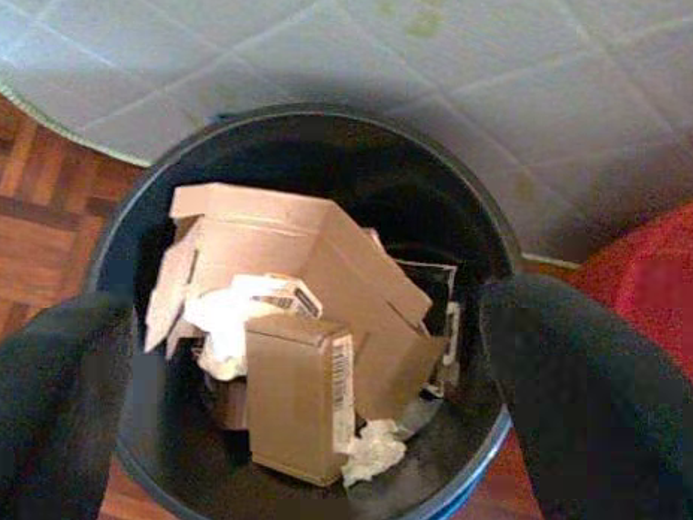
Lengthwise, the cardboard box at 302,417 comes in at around 5.3 in.
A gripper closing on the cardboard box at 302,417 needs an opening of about 3.6 in.
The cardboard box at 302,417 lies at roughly 19.9 in from the camera.
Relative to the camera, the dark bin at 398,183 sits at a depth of 17.8 in.
